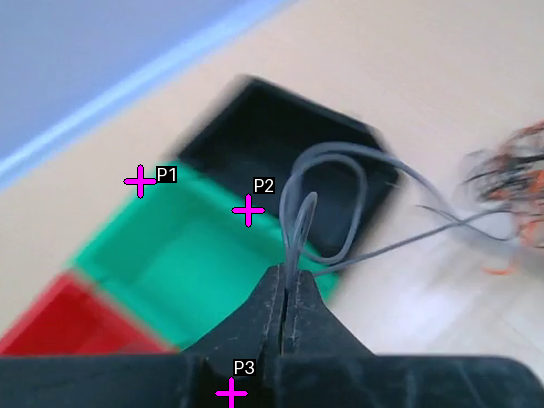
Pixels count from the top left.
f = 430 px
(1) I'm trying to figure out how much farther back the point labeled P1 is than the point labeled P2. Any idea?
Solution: Approx. 14.2 cm.
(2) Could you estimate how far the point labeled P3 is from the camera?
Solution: Approx. 4.3 cm.
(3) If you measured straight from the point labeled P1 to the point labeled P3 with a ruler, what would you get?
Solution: Approx. 50.0 cm.
